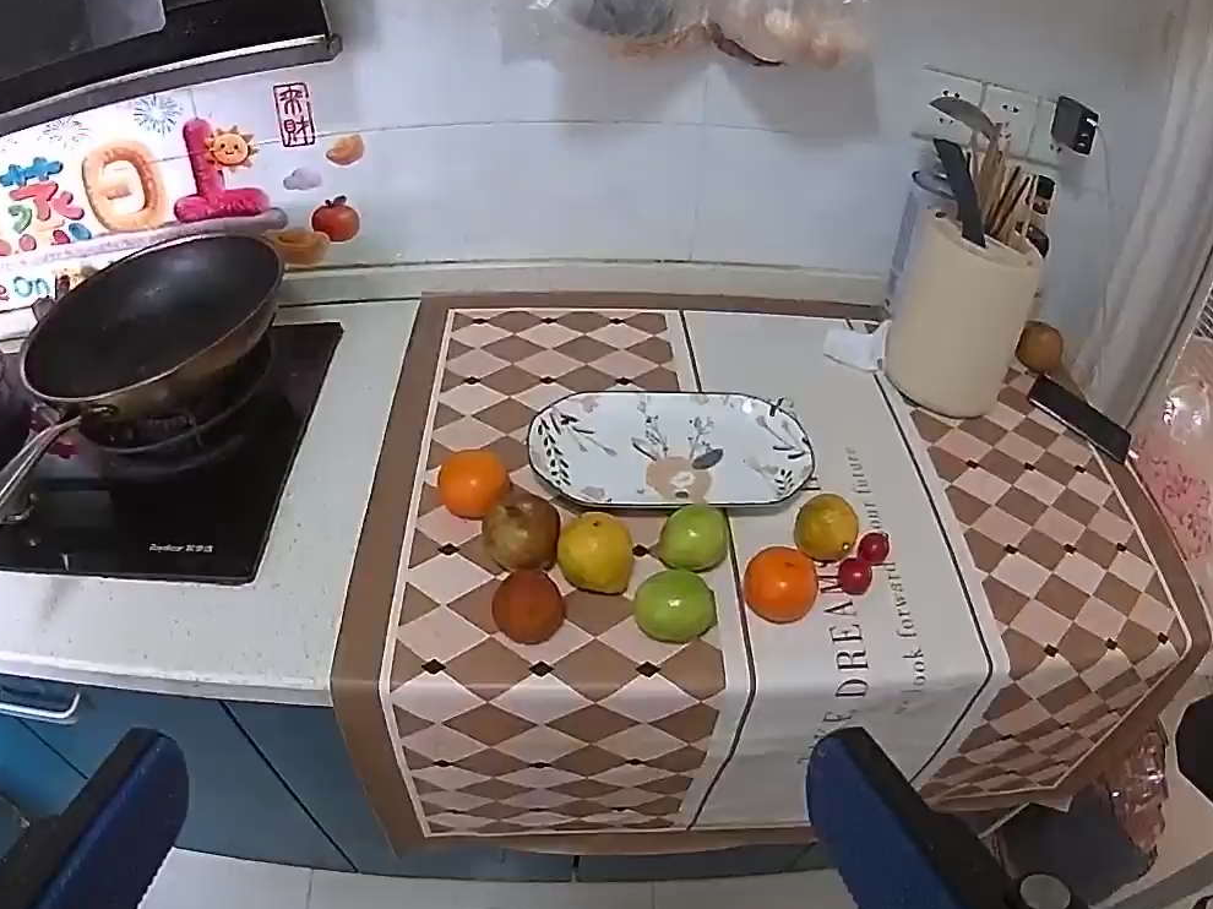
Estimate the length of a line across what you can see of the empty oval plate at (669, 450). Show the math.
Actual size: about 28.8 cm
Opposite edges: (524, 447), (814, 450)
Size in the image = sqrt((814 - 524)^2 + (450 - 447)^2) = 290 px
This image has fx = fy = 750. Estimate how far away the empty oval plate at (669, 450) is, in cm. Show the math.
Depth = focal length * actual size / size in the image = 750 * 28.8 / 290 = 74.5 cm
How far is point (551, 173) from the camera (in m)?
0.830
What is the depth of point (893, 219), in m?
0.823
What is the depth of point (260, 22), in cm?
61.4
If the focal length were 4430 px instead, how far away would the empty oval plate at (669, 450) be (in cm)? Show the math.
Depth = focal length * actual size / size in the image = 4430 * 28.8 / 290 = 439.9 cm
